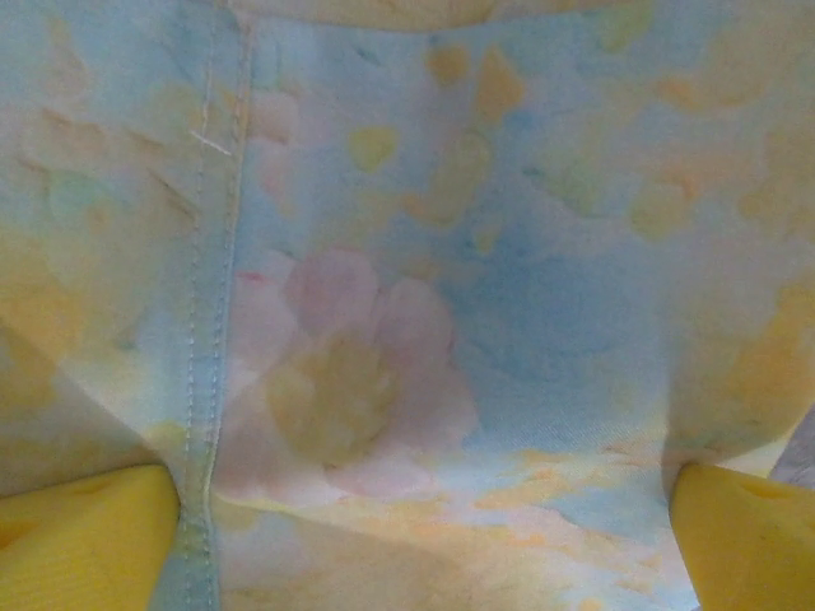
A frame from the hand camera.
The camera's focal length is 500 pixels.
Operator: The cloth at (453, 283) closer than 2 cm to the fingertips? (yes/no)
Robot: no
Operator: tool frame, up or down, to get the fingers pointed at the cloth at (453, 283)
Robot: up
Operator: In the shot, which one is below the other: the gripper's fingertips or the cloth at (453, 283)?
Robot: the gripper's fingertips
